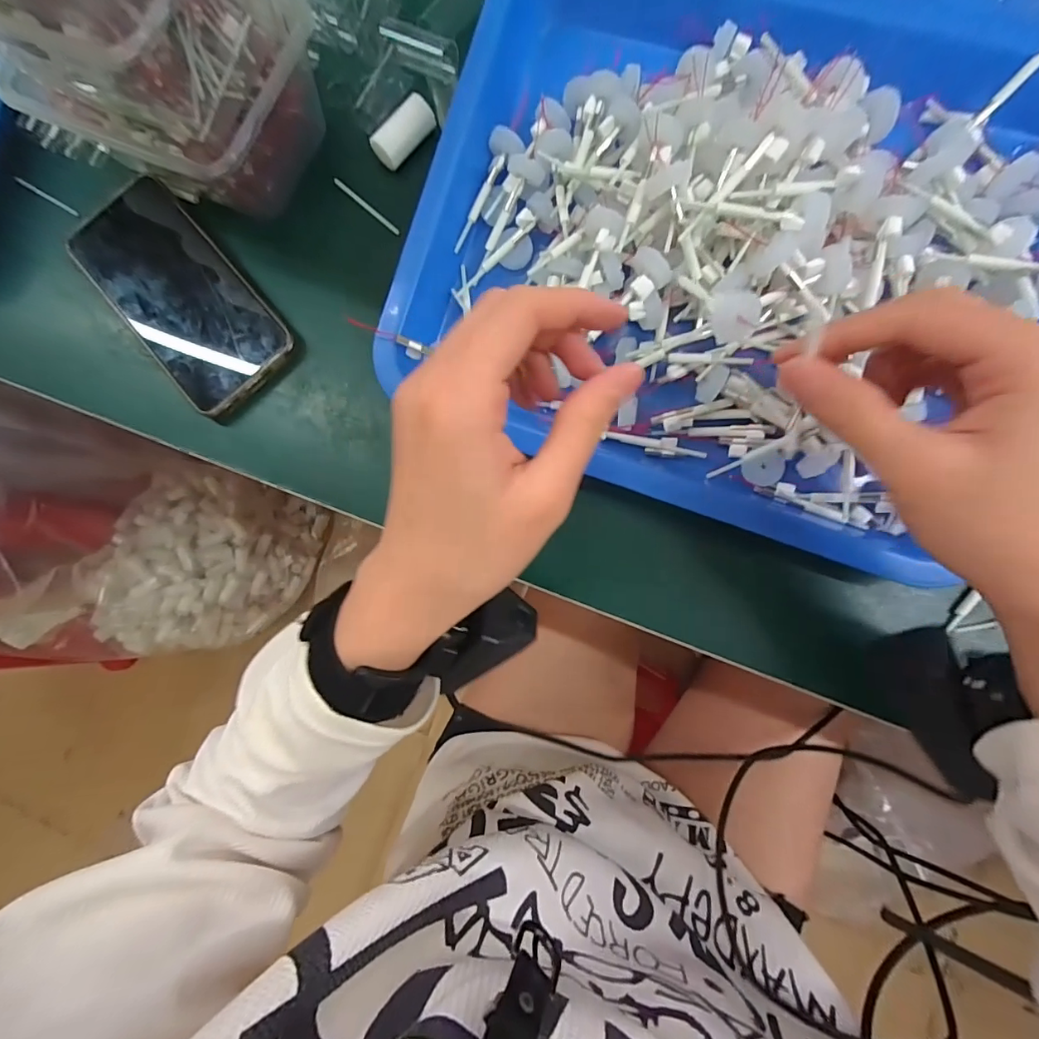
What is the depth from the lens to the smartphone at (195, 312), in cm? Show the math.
Edges: (101, 207), (259, 389)
Real span parallel to the image plane ~ 15.6 cm
Span in the image = sqrt((259 - 101)**2 + (389 - 207)**2) = 241 px
Focal length ~ 490 px
Distance = focal length * real span / span in the image = 490 * 15.6 / 241 = 31.7 cm
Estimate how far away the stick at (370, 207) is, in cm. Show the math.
Edges: (333, 179), (400, 234)
Real span parallel to the image plane ~ 5.7 cm
Span in the image = sqrt((400 - 333)**2 + (234 - 179)**2) = 87 px
Distance = focal length * real span / span in the image = 490 * 5.7 / 87 = 32.1 cm
